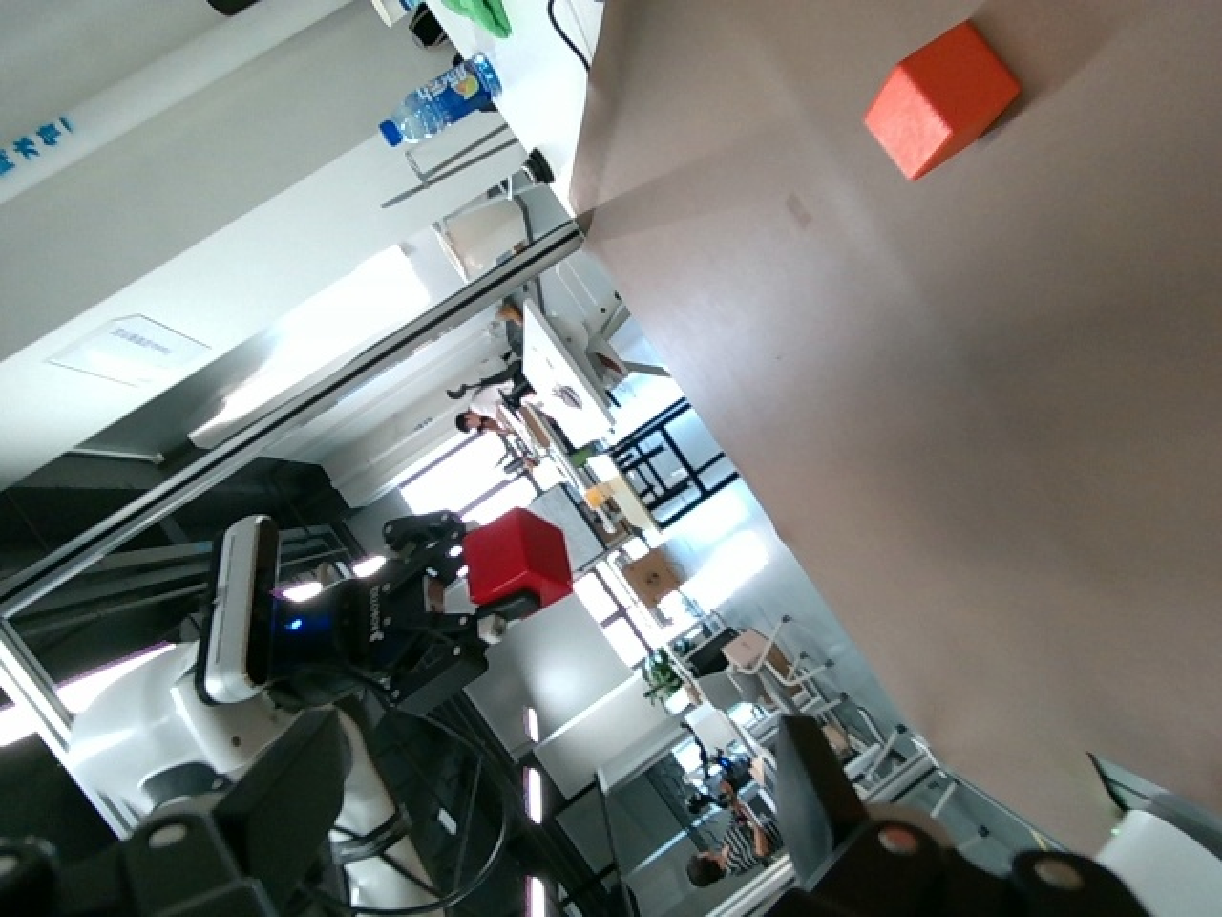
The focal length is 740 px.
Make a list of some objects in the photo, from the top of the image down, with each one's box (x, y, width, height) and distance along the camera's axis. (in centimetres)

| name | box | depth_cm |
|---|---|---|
| white desk | [430, 0, 173, 212] | 108.0 |
| plastic water bottle | [380, 55, 120, 92] | 119.2 |

